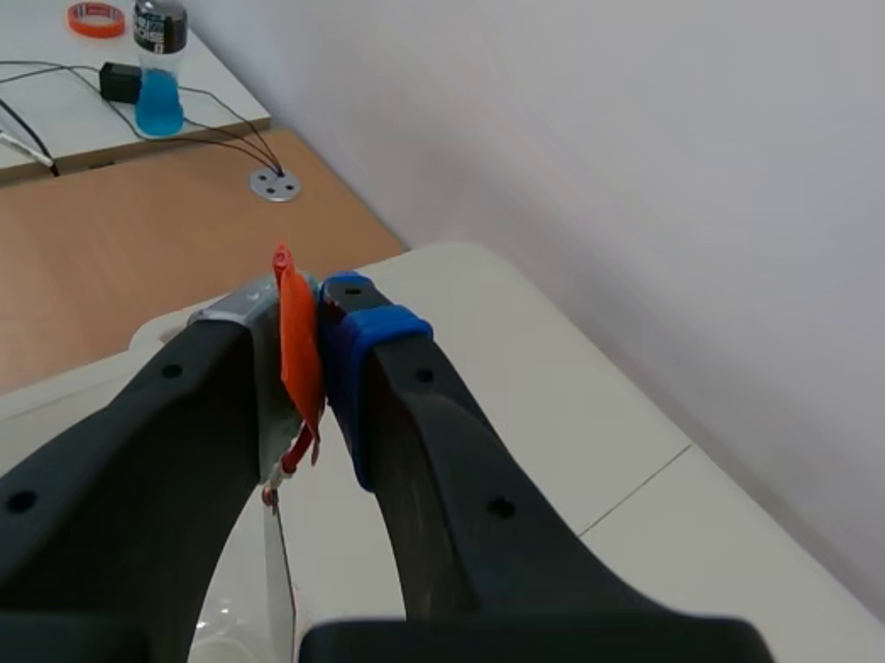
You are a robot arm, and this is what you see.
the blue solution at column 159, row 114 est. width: 59 mm
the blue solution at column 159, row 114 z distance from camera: 960 mm
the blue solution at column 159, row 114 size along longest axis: 93 mm
